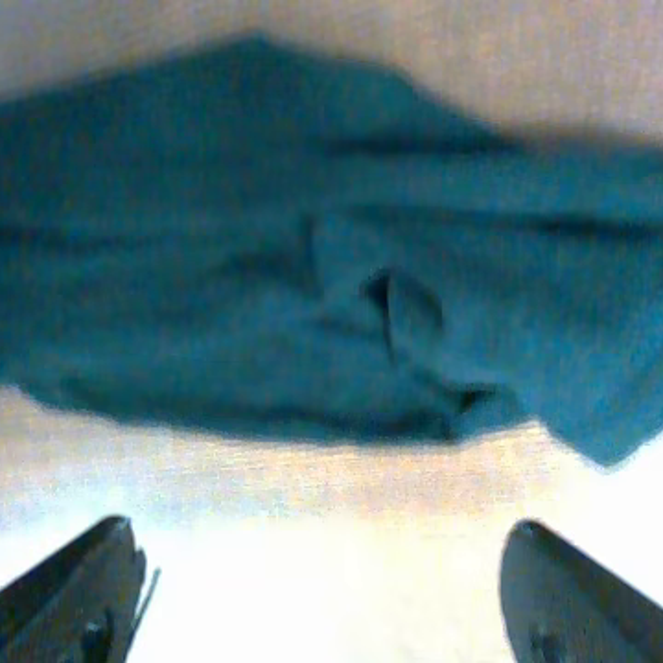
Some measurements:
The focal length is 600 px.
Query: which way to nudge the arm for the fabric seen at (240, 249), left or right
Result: left
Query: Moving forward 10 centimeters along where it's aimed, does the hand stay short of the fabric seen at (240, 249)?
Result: yes
